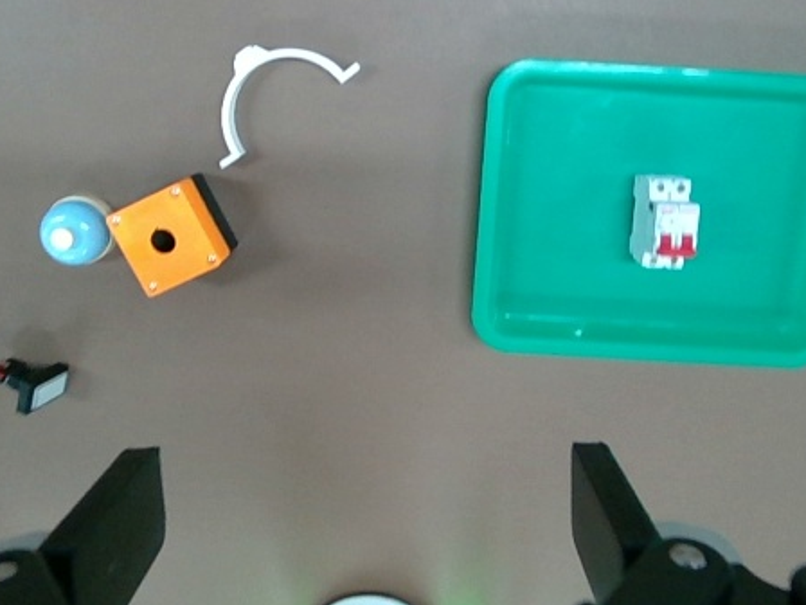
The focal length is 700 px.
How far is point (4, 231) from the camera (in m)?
0.653
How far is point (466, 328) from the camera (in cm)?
66.4
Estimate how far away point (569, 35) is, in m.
0.605
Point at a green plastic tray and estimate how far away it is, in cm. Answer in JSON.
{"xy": [774, 148], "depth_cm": 61.9}
